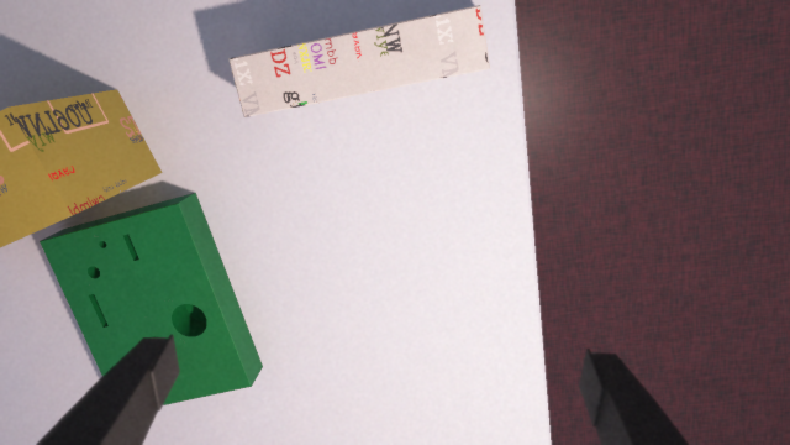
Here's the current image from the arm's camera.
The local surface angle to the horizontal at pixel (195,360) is 0°.
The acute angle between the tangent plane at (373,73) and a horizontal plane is 0°.
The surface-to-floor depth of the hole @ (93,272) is 10 mm.
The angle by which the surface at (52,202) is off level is 0°.
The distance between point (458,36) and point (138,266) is 254 mm.
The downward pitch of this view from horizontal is 72°.
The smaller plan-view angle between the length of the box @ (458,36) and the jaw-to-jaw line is 13°.
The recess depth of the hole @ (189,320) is 23 mm.
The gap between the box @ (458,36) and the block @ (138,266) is 80 mm.
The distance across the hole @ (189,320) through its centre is 25 mm.
